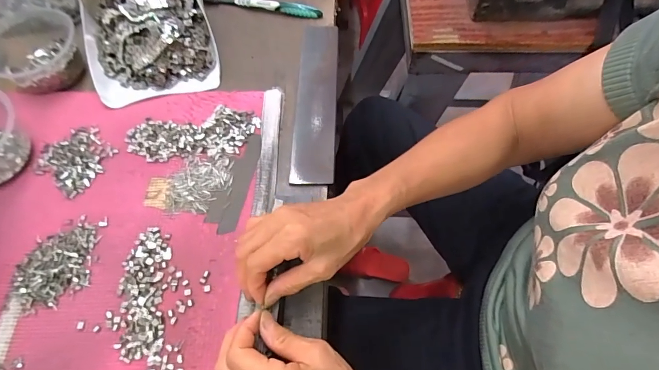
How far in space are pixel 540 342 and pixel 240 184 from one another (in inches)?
12.27

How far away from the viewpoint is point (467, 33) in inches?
22.19

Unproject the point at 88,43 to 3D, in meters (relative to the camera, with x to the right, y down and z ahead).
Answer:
(-0.308, -0.181, 0.472)

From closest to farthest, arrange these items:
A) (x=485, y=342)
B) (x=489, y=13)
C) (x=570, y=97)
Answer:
(x=570, y=97) → (x=485, y=342) → (x=489, y=13)

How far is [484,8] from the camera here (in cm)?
55.0

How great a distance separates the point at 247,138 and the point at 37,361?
11.24 inches

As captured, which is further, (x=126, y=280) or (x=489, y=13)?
(x=489, y=13)

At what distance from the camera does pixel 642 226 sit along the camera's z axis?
0.785ft

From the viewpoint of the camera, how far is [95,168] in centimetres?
41.5

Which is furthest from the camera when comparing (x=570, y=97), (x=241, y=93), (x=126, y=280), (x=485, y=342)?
(x=241, y=93)

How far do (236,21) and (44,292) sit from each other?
0.414m

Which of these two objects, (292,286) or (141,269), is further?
(141,269)

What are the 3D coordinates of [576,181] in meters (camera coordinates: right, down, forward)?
(0.198, -0.003, 0.295)

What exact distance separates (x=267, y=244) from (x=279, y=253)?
0.014 metres

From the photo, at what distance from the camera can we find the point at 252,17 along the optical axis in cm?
54.5

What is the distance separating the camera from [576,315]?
25.9cm

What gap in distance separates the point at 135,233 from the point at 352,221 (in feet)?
0.766

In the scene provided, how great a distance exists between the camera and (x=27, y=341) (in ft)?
1.104

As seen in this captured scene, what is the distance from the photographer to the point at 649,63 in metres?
0.259

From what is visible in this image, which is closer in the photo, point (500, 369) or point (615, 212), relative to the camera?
point (615, 212)

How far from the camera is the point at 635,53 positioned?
272 millimetres

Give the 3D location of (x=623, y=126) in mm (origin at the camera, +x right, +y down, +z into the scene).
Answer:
(225, -45, 283)

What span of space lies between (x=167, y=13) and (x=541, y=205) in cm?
48.6
